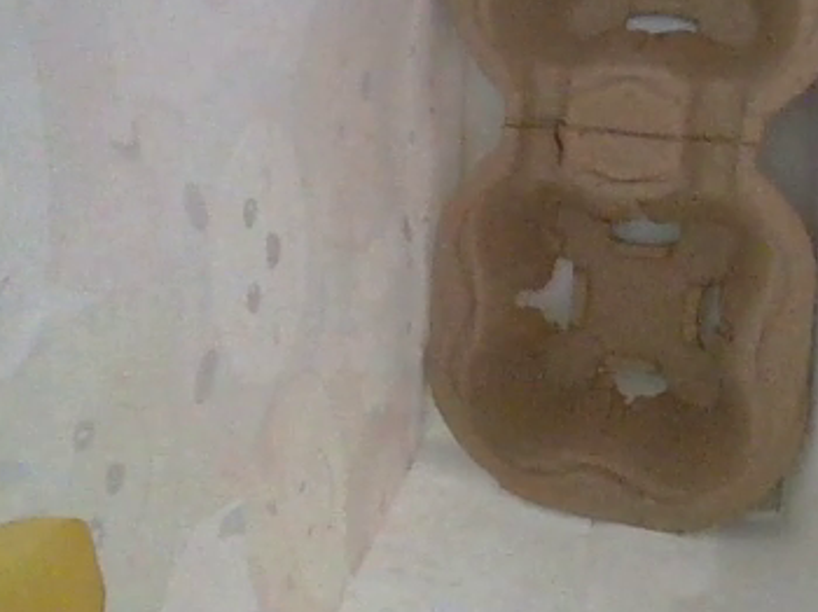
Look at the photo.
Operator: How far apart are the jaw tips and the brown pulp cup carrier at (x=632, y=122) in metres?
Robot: Roughly 0.170 metres
